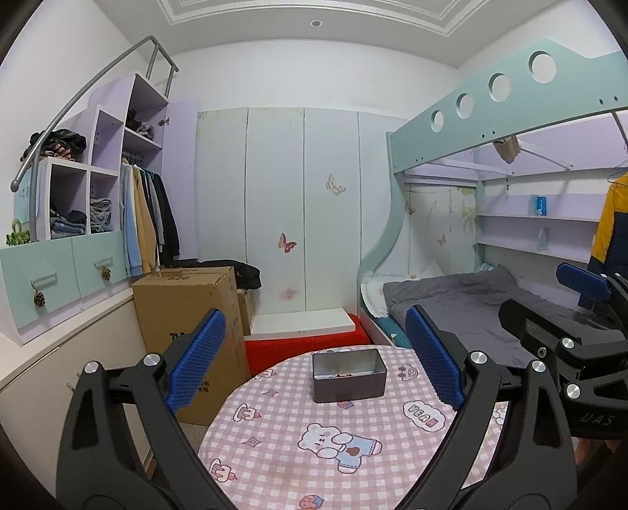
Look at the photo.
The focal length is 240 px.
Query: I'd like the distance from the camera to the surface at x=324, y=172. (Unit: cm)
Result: 159.9 centimeters
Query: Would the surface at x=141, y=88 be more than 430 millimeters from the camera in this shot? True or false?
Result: True
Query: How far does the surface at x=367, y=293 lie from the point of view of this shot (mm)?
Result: 1585 millimeters
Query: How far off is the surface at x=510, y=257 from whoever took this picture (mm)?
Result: 1467 millimeters
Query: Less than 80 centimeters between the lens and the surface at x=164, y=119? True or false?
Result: False
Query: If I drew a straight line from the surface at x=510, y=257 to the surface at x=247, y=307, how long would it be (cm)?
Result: 195.3 centimeters
